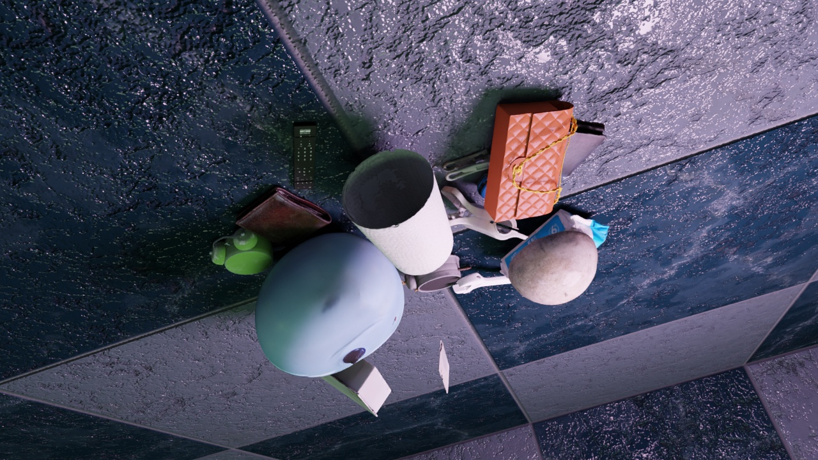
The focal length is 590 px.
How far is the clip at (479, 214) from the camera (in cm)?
97.7
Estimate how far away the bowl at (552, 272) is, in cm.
111.2
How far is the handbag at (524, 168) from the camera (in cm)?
86.3
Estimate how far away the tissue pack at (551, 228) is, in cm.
116.8
